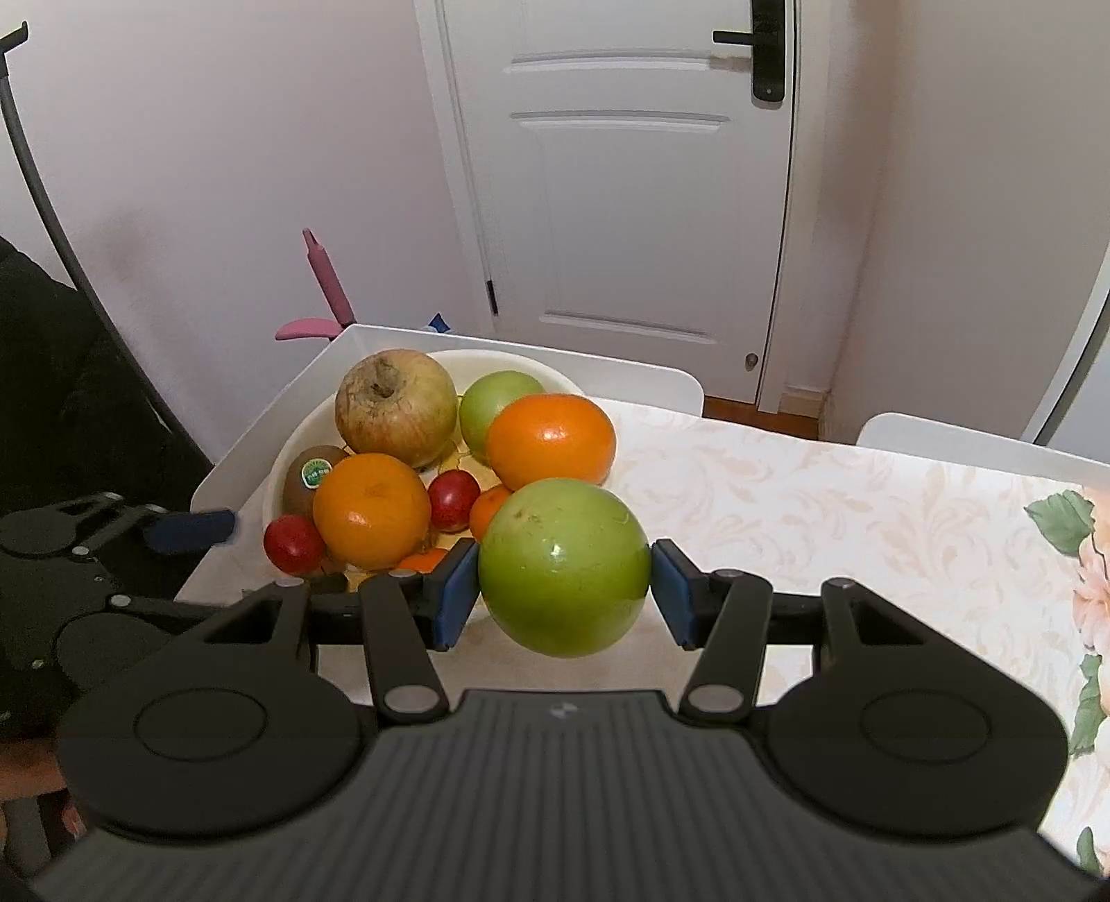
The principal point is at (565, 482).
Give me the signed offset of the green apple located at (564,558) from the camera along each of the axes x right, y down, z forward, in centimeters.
(0.1, 3.0, 11.7)

